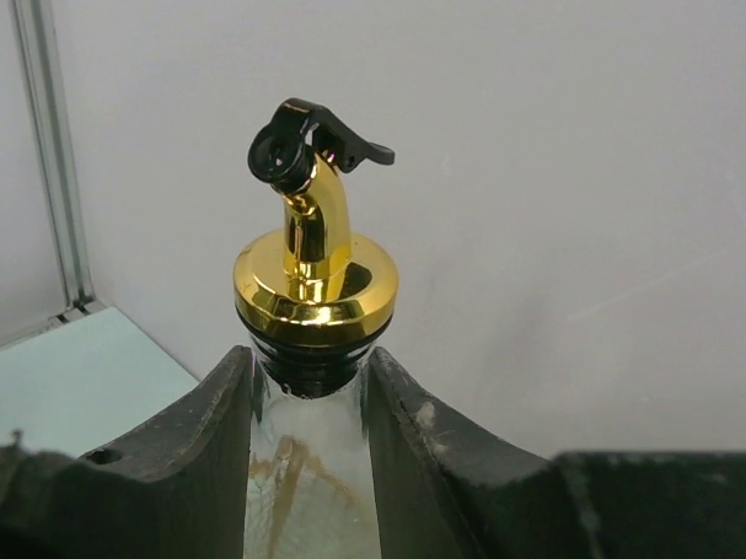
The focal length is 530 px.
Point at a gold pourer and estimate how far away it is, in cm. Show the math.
Location: (314, 275)
Edges: (305, 360), (336, 117)
Size in pixels = √((336 - 305)² + (360 - 117)²) = 245 px
True size ≈ 4.6 cm
Distance = focal length × true size / size in pixels = 530 × 4.6 / 245 = 10.0 cm
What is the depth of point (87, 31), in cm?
49.4
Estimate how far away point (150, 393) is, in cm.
58.0
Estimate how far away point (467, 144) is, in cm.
28.3
